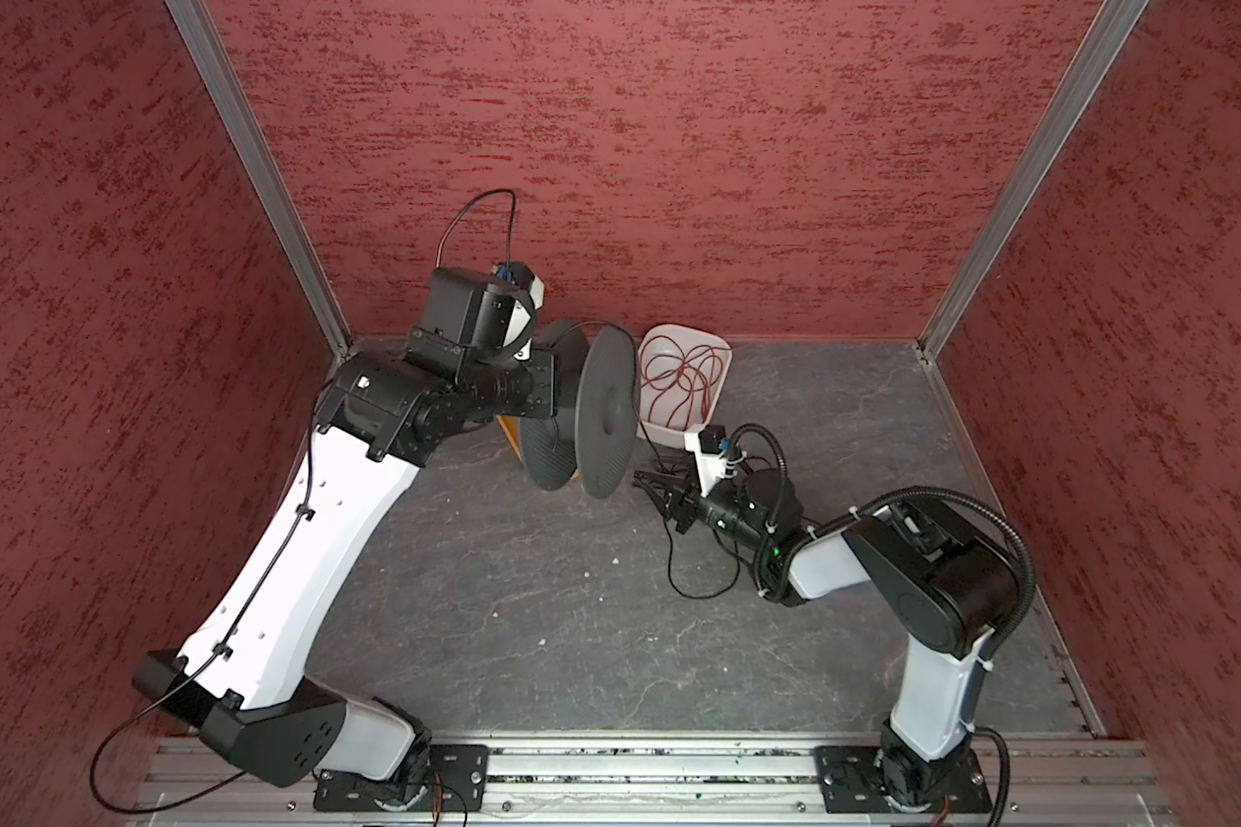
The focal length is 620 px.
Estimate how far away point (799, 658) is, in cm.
85.9
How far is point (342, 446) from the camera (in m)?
0.425
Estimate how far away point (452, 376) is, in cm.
47.4
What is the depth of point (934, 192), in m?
1.010
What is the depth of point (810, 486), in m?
1.034
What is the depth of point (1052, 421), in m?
0.933
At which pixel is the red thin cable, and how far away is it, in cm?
(693, 368), 117.8 cm
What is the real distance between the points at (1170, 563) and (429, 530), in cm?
98.8
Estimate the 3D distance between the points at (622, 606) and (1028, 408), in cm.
72.0
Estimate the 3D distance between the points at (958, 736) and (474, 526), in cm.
69.0
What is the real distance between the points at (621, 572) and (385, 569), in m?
0.359
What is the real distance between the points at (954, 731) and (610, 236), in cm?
84.4
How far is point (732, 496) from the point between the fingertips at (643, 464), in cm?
13.8
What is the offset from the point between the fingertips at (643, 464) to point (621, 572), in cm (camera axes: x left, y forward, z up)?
3.1, 4.6, -16.8
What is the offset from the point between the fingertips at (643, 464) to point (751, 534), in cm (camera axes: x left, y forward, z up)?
-13.2, -9.9, -7.9
